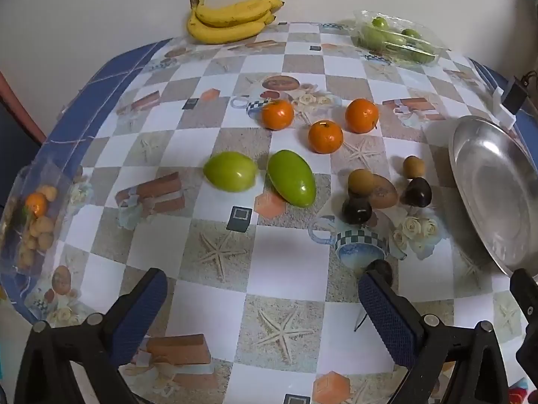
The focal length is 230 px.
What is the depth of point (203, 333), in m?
0.169
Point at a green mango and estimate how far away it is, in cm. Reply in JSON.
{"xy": [291, 176], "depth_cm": 19.5}
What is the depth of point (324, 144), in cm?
21.7
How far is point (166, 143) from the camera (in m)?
0.276
